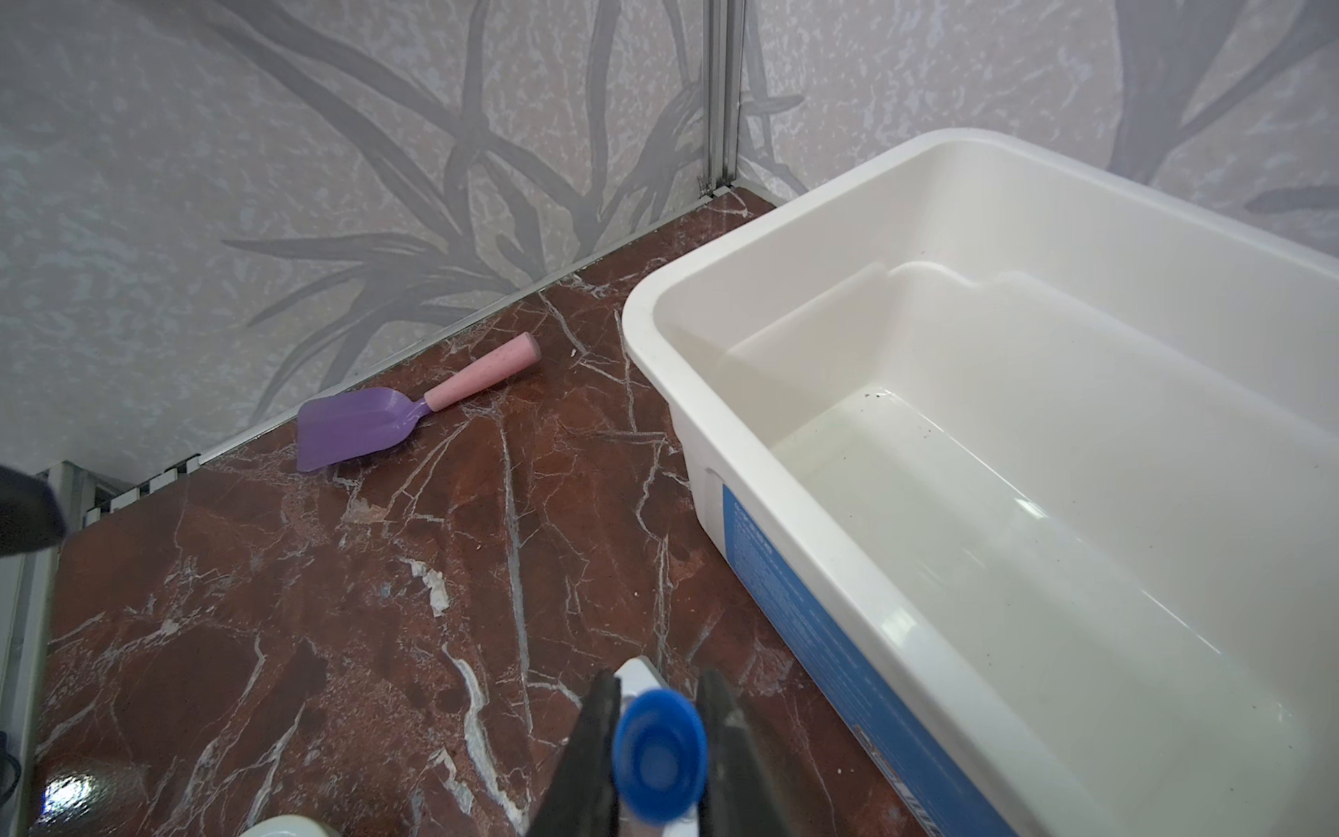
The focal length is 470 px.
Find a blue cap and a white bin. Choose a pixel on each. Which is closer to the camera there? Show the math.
Blue cap: at (657, 736), depth ≈ 7.4 cm
White bin: at (992, 373), depth ≈ 29.7 cm
Depths: 7.4 < 29.7
Answer: blue cap
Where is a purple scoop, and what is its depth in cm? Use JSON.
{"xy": [356, 423], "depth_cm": 38.7}
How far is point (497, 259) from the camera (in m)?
0.54
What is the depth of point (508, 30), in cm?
41.6
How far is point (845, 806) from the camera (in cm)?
23.6
